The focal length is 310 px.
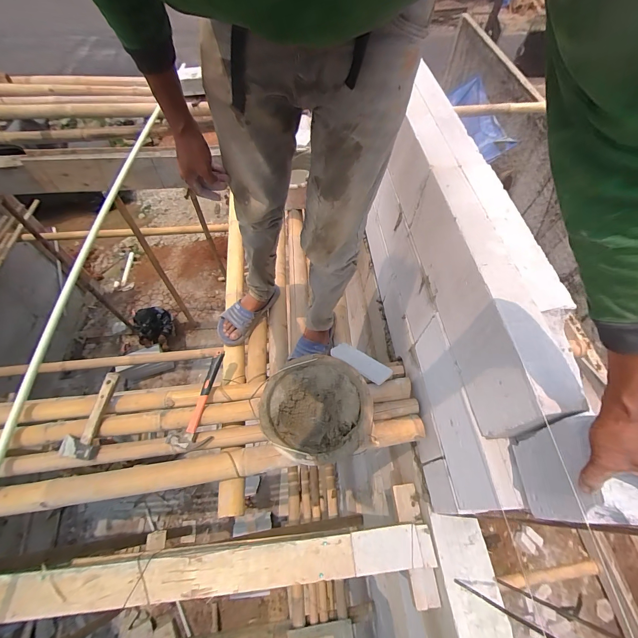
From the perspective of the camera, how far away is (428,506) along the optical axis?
0.921 m

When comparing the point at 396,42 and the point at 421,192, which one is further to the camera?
the point at 421,192

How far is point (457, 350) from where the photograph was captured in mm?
703

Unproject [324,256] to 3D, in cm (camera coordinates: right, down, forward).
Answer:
(1.2, -13.0, 64.5)

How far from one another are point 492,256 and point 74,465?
3.685 ft

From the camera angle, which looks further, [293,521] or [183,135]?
[293,521]

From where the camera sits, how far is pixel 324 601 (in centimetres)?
187.6

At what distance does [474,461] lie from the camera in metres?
0.653

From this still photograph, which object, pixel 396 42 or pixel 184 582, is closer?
pixel 396 42

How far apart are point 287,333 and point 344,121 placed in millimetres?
740

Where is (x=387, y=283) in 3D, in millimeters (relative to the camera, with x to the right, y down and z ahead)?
(260, -134, 1173)

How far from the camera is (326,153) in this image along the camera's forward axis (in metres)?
0.545

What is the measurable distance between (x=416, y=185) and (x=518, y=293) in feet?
1.469

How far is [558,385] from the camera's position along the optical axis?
0.472m

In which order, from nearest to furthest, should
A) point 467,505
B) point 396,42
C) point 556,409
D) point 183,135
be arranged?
point 396,42, point 556,409, point 183,135, point 467,505

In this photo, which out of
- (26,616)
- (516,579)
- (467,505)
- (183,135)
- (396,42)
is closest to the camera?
(396,42)

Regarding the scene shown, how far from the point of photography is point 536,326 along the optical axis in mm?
528

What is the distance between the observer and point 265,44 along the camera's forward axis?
0.452 metres

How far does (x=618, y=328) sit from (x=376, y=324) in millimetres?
1110

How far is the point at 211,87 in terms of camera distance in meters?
0.516

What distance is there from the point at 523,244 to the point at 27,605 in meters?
1.471

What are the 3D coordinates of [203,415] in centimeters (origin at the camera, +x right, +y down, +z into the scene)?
(-32.6, 27.3, 87.5)

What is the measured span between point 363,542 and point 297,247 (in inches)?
41.34
